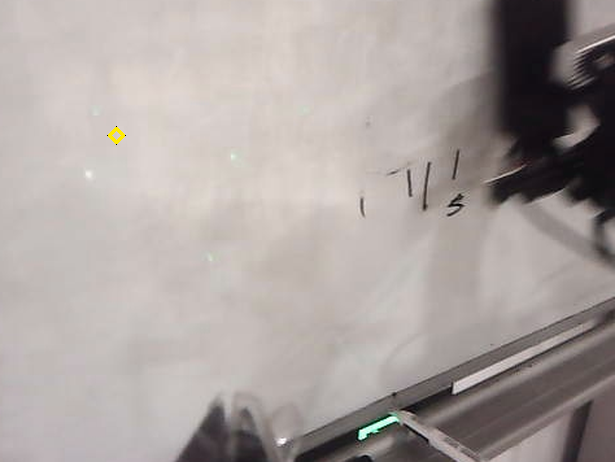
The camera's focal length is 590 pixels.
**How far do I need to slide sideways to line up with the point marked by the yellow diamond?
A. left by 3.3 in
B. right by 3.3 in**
A. left by 3.3 in

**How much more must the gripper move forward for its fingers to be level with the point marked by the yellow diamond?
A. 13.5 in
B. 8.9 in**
B. 8.9 in

